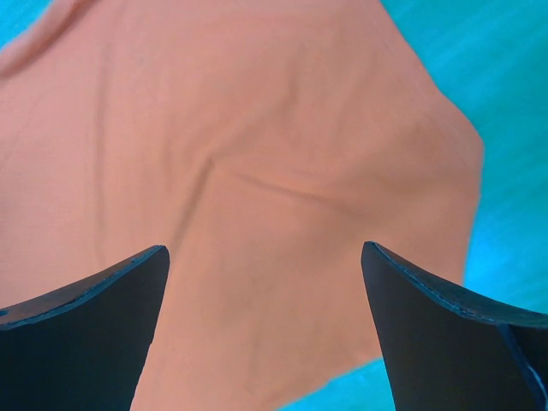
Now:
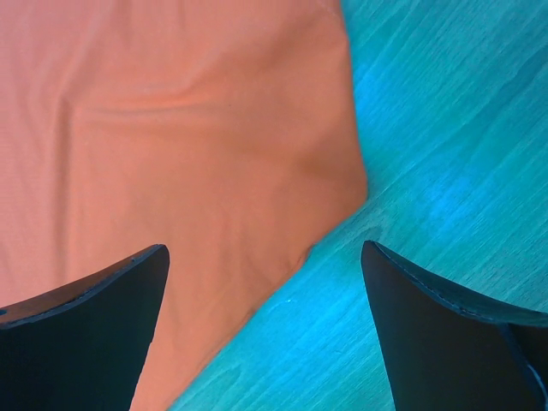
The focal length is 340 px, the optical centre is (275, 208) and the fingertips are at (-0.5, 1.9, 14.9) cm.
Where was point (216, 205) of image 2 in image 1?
[321, 283]
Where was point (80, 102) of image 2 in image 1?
[224, 163]
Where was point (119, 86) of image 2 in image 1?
[265, 163]
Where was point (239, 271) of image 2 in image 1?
[326, 344]
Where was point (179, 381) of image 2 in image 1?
out of view
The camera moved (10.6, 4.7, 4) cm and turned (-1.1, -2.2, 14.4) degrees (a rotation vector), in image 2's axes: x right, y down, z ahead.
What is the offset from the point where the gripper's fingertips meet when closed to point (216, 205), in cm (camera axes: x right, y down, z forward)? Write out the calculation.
In image 1: (321, 283)
Lens distortion: small
Corrected for the turn = (321, 283) rotated by (1.1, 2.2, -14.4) degrees = (351, 261)
Disparity in x = 351 - 216 = 135 px
Pixels from centre = 351 - 275 = 76 px
Depth = (focal length · move right - pixels from centre · move ahead) / disparity = (340 · 10.6 - 76 · 4) / 135 = (3604 - 304) / 135 = 3300 / 135 = 24.4 cm
Right of the camera = (x - centre x) · depth / focal length = (216 - 275) · 24.4 / 340 = -4.2 cm
Down from the camera = (y - centre y) · depth / focal length = (205 - 208) · 24.4 / 340 = -0.2 cm
From the fingertips = (right, down, depth) - fingertips = (-4.2, -0.2, 24.4) - (-0.5, 1.9, 14.9) = (-3.7, -2.1, 9.5) cm
Between the fingers? no
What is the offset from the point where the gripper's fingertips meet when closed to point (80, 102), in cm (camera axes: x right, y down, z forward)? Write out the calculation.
In image 1: (224, 163)
Lens distortion: small
Corrected for the turn = (224, 163) rotated by (1.1, 2.2, -14.4) degrees = (227, 169)
Disparity in x = 227 - 80 = 147 px
Pixels from centre = 227 - 275 = -48 px
Depth = (focal length · move right - pixels from centre · move ahead) / disparity = (340 · 10.6 - (-48) · 4) / 147 = (3604 - (-192)) / 147 = 3796 / 147 = 25.8 cm
Right of the camera ≈ -15.0 cm
Down from the camera ≈ -8.1 cm
From the fingertips = (right, down, depth) - fingertips = (-15.0, -8.1, 25.8) - (-0.5, 1.9, 14.9) = (-14.5, -10.0, 10.9) cm
Between the fingers? no
